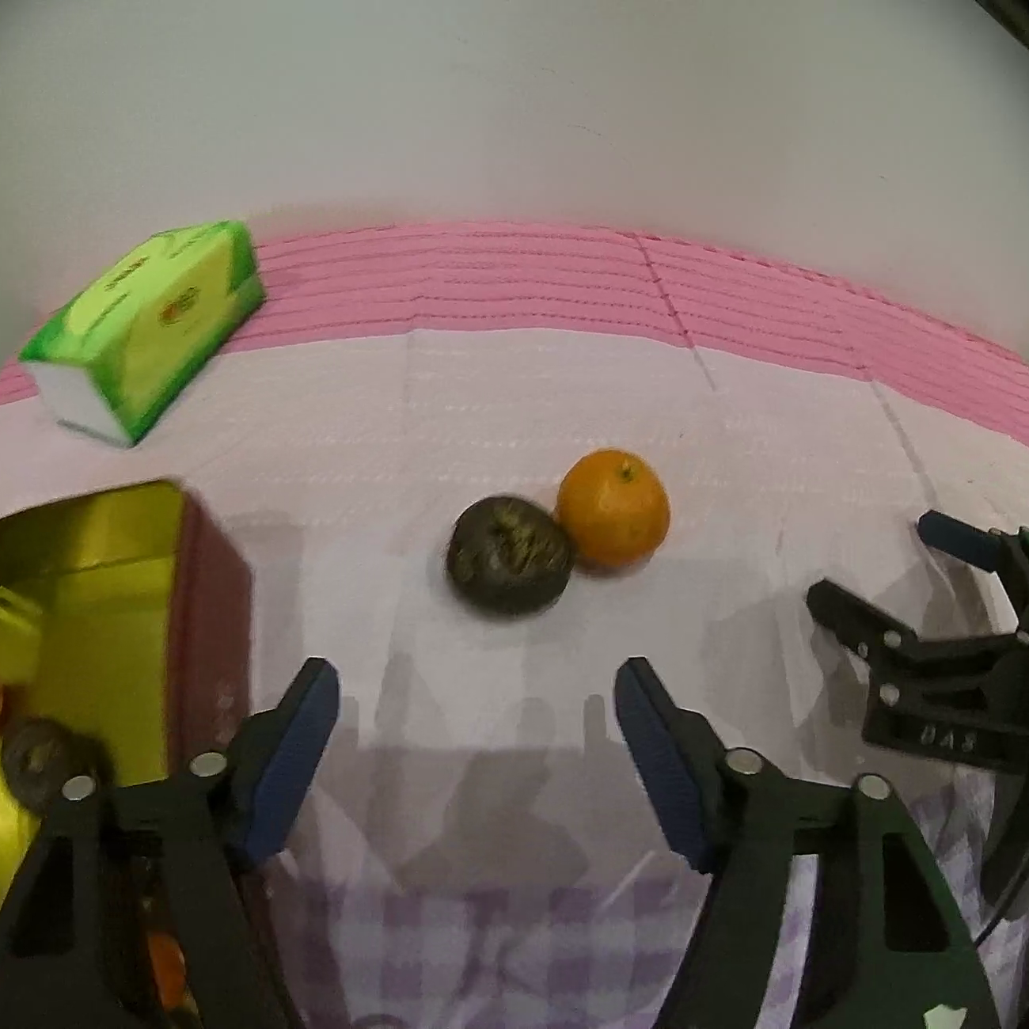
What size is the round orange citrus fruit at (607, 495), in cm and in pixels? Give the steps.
Real size ≈ 4.0 cm
Edges: (587, 454), (639, 562)
Size in the image = √((639 - 587)² + (562 - 454)²) = 120 px
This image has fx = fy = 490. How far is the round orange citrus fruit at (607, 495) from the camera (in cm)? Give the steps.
Distance from the camera = focal length · real size / size in the image = 490 · 4.0 / 120 = 16.3 cm
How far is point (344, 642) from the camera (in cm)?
15.7
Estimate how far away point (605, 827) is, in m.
0.126
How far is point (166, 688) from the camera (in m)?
0.098
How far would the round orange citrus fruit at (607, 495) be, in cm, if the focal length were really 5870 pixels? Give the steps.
Distance from the camera = focal length · real size / size in the image = 5870 · 4.0 / 120 = 195.7 cm
